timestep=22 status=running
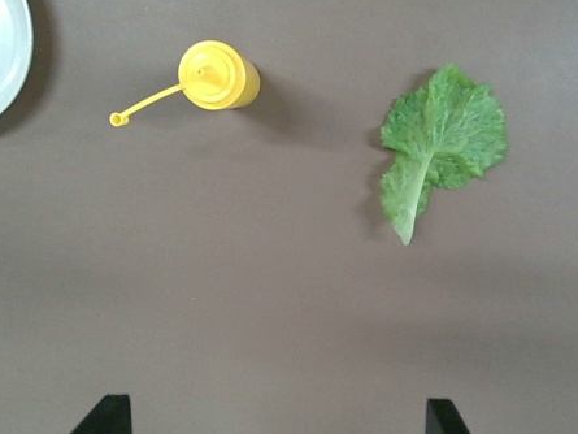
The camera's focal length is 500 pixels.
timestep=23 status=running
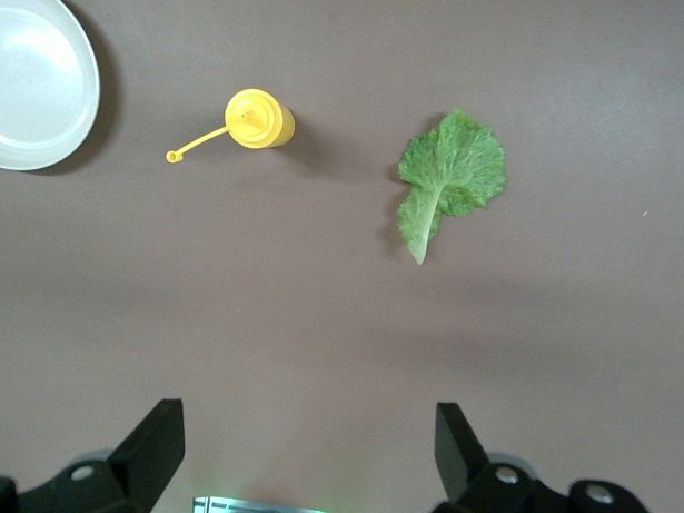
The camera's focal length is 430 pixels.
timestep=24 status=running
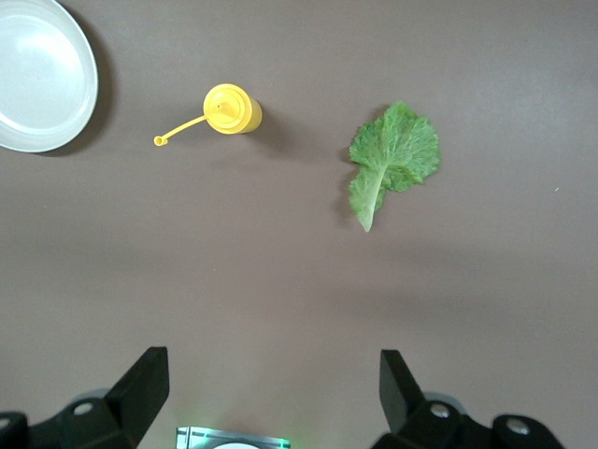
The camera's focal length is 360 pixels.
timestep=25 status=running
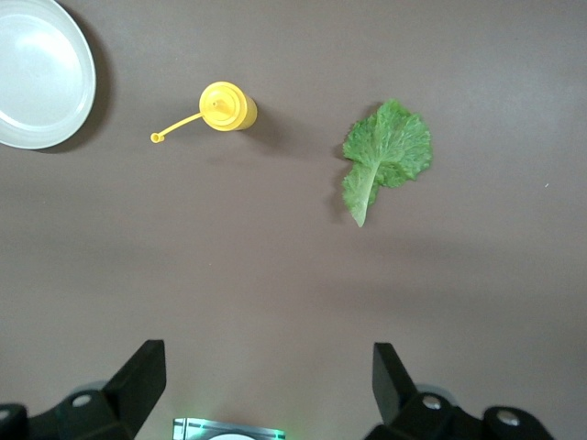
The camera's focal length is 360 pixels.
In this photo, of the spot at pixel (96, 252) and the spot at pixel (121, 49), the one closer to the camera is the spot at pixel (121, 49).
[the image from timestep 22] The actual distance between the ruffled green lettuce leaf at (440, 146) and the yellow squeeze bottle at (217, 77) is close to 9.4 inches.
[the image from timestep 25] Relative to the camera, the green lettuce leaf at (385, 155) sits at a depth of 19.1 inches.
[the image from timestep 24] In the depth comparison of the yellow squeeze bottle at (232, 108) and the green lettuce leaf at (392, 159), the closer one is the yellow squeeze bottle.
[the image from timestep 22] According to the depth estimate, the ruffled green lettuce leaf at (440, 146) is 19.0 inches from the camera.
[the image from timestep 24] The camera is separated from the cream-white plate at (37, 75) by 18.5 inches.
